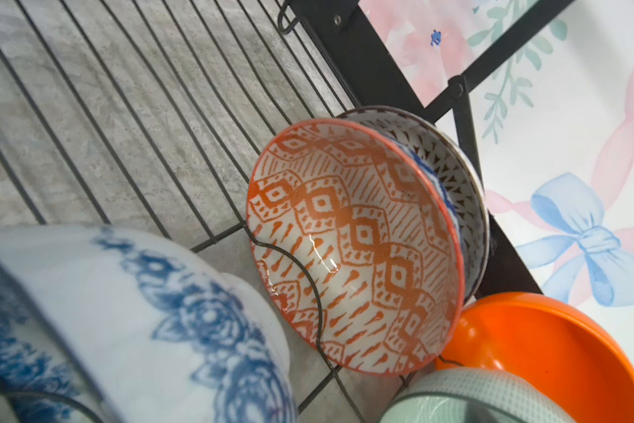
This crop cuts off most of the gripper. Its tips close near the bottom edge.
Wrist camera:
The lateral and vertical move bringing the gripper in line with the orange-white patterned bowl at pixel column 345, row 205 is 0.1 in to the left and 0.7 in up.
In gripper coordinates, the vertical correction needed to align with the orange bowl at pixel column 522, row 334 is 2.2 in down.
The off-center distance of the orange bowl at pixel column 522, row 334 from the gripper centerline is 4.1 in to the right.
